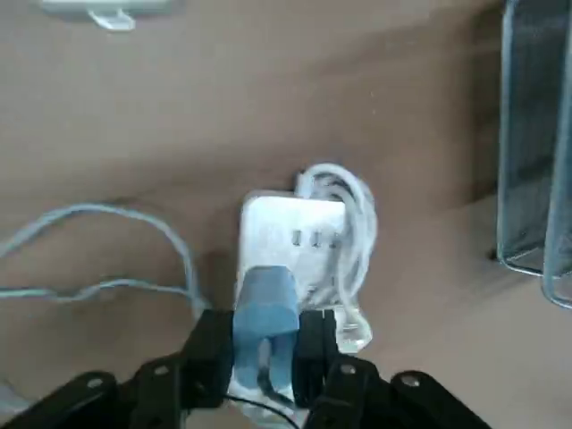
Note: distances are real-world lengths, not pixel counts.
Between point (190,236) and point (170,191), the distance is four centimetres.
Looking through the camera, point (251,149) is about twenty-six centimetres away.
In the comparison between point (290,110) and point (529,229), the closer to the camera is point (290,110).
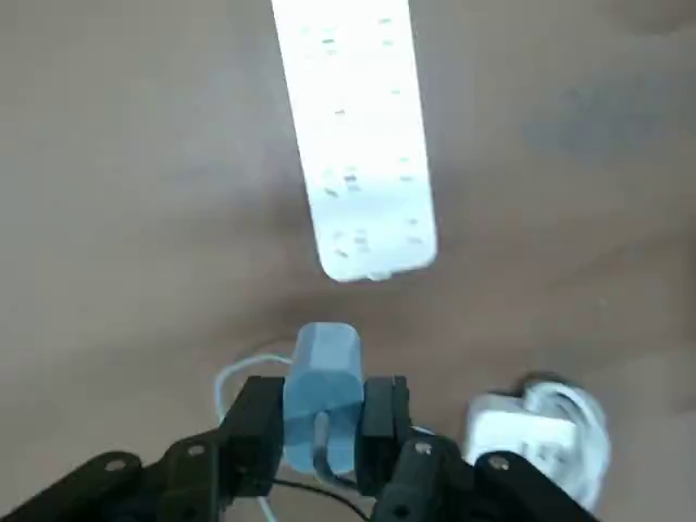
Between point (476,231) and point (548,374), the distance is fourteen centimetres.
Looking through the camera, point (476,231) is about thirty-two centimetres away.
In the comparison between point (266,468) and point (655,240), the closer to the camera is point (266,468).
